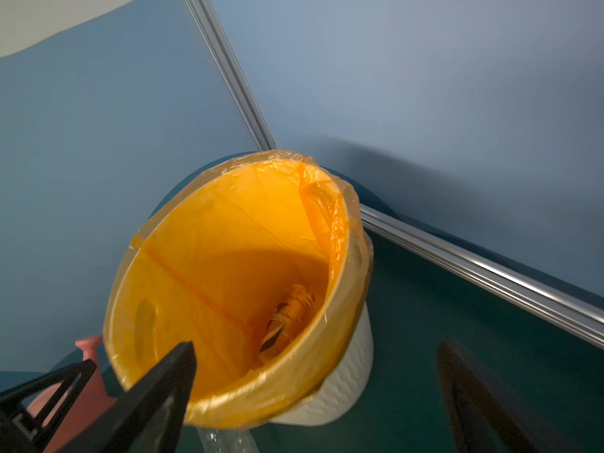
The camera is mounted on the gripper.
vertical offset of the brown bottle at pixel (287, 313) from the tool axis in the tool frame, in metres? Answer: The gripper should go 0.23 m down.
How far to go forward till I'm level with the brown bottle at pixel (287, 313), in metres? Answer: That'd be 0.24 m.
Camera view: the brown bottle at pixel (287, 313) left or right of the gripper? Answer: left
